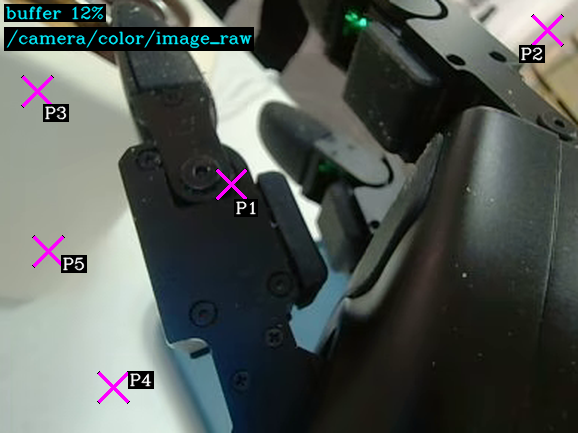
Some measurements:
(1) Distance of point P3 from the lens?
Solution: Looks like 15.9 cm.
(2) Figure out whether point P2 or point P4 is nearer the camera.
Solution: I'd say point P4.
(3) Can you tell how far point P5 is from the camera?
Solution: That's 22.4 cm.
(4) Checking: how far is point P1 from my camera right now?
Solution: 7.9 cm from the camera.
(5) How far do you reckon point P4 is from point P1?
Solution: I'd say 22.9 cm.
